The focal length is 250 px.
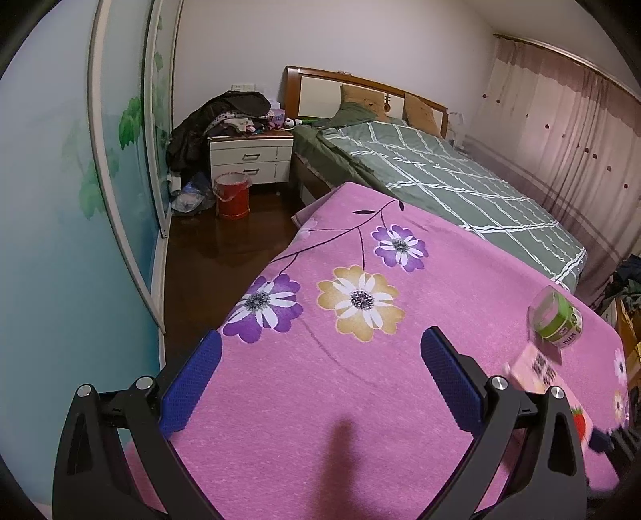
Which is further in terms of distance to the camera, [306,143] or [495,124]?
[495,124]

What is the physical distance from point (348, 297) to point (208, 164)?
1617 millimetres

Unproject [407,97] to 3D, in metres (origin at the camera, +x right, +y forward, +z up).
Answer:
(0.884, 1.922, 1.642)

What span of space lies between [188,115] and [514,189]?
2.810 metres

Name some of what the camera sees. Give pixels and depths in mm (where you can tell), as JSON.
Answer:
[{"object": "red bucket", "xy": [231, 195], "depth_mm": 1441}, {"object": "white nightstand", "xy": [250, 158], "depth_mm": 1537}, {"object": "tabletop", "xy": [320, 392], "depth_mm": 137}, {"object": "pink strawberry milk carton", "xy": [538, 369]}, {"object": "green label", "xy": [557, 320]}]

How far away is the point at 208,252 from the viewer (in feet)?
4.249

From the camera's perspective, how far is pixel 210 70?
4.243ft

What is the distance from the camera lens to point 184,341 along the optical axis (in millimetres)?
871

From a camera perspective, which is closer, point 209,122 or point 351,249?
point 351,249

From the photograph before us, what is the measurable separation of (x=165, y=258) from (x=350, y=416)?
1369mm

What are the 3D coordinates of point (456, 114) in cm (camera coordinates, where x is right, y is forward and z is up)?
(165.6, 221.3, 179.2)

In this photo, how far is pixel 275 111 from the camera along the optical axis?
1575 millimetres

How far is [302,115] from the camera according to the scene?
5.738 feet

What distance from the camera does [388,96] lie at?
1.869 m

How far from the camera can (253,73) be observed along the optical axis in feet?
4.721

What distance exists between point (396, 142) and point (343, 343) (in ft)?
5.965

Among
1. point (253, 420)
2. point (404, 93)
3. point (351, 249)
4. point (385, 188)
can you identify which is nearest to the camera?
point (253, 420)

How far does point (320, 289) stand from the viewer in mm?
201
